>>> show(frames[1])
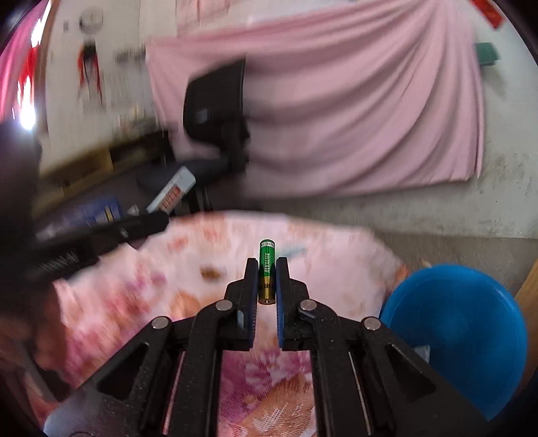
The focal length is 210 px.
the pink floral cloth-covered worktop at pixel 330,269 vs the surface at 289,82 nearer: the pink floral cloth-covered worktop at pixel 330,269
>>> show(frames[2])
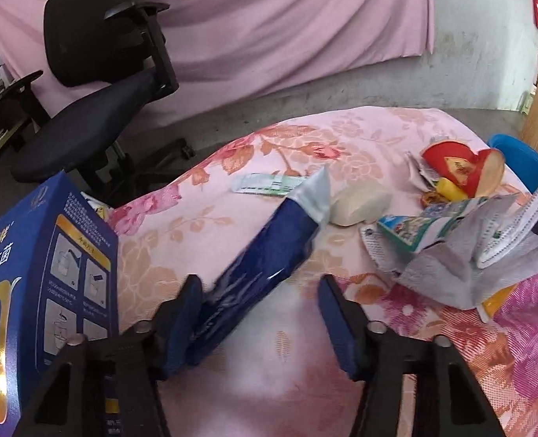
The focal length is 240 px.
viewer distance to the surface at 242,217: 20 centimetres
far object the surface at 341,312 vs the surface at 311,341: the surface at 311,341
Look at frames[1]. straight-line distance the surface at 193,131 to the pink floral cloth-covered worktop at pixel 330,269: 105 centimetres
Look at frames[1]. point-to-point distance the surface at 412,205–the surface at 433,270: 90 centimetres
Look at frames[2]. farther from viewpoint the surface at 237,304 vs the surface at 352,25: the surface at 352,25
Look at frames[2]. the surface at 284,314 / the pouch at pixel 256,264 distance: 4 centimetres
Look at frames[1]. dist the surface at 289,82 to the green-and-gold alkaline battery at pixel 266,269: 98 centimetres
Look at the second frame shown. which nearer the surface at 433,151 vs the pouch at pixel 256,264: the pouch at pixel 256,264
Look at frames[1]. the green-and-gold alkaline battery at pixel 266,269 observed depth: 12 centimetres
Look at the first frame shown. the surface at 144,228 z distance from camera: 13 centimetres
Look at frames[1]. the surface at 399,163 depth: 80 centimetres
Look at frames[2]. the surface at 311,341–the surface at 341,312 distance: 6 centimetres
